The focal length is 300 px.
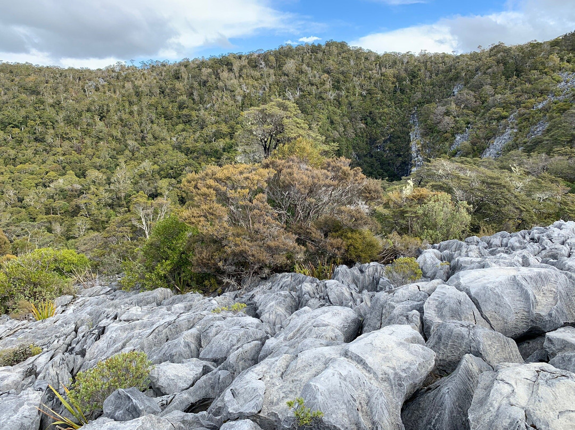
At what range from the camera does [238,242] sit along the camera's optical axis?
1048 cm

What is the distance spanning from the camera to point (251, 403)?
363 cm

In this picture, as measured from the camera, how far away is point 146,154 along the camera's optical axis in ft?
216

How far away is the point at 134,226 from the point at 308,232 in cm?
3226

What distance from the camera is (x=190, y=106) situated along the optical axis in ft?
259

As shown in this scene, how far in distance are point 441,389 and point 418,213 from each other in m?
12.0

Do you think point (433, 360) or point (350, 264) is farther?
point (350, 264)

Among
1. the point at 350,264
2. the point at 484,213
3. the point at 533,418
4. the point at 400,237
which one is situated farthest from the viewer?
the point at 484,213

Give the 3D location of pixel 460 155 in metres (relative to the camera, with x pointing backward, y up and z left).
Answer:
(-49.28, 9.60, -27.93)

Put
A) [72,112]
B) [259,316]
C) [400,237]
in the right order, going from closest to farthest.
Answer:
[259,316] < [400,237] < [72,112]

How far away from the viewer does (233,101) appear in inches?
3046

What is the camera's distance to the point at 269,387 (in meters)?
3.88

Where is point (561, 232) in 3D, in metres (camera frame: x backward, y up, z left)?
(-10.34, -0.59, -9.30)

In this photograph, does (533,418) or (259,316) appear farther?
(259,316)

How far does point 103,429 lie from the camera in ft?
11.5

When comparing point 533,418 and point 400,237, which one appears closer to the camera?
point 533,418

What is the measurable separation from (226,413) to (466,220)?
45.8 ft

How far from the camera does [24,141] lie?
2628 inches

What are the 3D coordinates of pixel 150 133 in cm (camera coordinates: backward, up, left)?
(-7162, 1920, 3209)

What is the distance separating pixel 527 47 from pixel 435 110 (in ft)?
68.8

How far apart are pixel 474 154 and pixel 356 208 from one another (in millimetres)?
44953

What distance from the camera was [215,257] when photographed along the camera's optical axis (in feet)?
35.6

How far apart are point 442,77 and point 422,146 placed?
29.6 m
